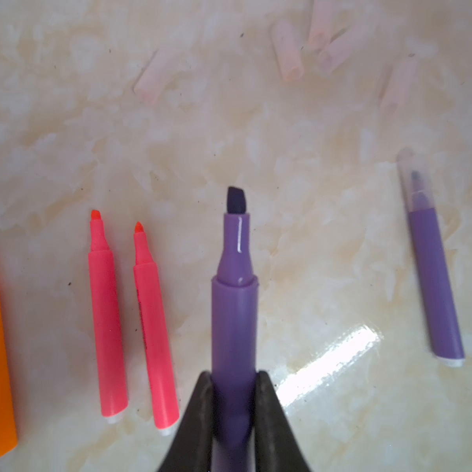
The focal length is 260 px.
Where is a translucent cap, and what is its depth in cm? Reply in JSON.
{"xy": [413, 169], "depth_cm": 19.0}
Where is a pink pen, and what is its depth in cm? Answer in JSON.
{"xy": [112, 372], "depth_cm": 16.4}
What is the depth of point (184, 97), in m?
0.193
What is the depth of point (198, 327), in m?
0.178
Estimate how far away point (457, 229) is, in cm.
19.1
